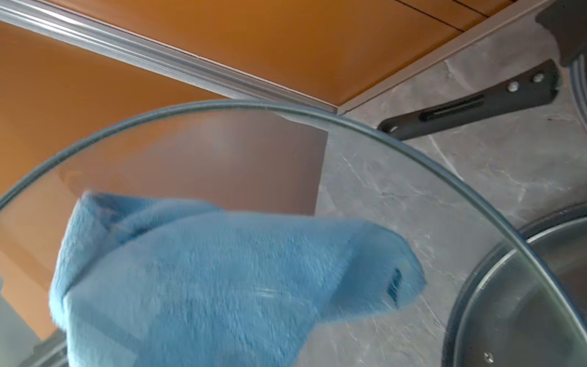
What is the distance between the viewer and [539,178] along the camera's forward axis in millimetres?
433

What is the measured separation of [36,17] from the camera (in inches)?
25.47

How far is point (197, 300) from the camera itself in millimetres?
128

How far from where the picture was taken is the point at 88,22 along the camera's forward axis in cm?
67.9

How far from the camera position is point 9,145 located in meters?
0.616

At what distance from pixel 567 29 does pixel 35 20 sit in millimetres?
781

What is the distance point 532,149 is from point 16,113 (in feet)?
2.599

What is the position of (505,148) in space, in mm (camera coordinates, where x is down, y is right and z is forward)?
(-32, 226, 474)

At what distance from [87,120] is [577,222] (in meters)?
0.731

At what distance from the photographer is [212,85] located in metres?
0.800

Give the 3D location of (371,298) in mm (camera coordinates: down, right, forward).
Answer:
(42, 28, 148)

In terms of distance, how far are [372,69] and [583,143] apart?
388mm

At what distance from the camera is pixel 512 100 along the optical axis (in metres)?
0.377

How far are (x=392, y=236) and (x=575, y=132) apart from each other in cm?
34.8

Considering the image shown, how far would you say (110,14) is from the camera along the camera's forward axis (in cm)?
66.0

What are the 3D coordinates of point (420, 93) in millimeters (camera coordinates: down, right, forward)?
(-124, 181, 627)

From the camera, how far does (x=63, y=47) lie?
0.682 m

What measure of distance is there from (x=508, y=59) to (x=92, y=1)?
2.102ft
